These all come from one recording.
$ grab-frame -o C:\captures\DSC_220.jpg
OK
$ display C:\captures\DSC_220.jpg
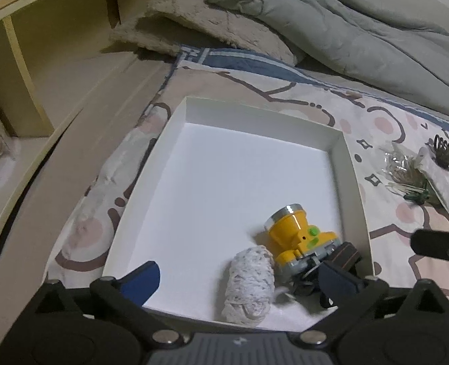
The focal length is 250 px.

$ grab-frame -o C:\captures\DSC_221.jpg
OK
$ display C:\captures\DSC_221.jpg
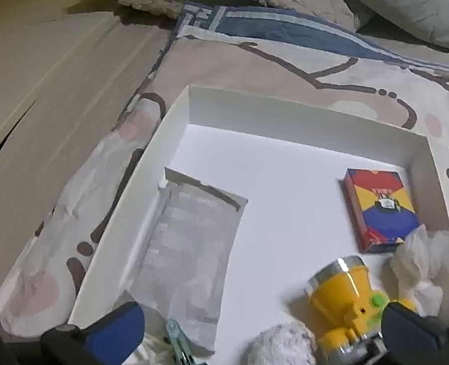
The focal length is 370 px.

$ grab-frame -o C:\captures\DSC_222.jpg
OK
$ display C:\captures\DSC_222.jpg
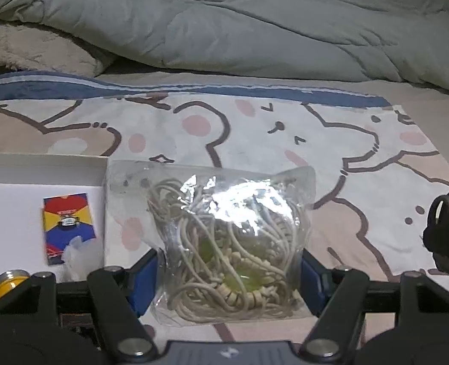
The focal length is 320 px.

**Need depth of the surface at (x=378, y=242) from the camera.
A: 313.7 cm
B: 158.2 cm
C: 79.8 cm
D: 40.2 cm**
D

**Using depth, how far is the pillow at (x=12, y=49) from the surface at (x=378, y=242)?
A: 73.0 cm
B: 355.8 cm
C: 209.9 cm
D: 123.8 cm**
A

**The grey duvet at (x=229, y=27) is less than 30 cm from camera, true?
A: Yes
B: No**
B

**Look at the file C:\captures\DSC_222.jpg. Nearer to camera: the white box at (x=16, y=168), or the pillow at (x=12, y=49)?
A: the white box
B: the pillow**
A

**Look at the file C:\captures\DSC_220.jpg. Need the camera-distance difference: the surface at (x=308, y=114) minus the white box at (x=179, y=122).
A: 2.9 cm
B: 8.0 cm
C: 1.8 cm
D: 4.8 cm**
B

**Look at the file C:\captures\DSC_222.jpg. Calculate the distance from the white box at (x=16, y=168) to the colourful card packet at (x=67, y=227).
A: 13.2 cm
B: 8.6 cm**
A

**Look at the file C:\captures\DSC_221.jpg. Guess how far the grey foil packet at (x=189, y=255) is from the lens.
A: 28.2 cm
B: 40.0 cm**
A

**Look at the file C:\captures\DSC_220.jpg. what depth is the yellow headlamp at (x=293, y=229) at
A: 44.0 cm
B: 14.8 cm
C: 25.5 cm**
C

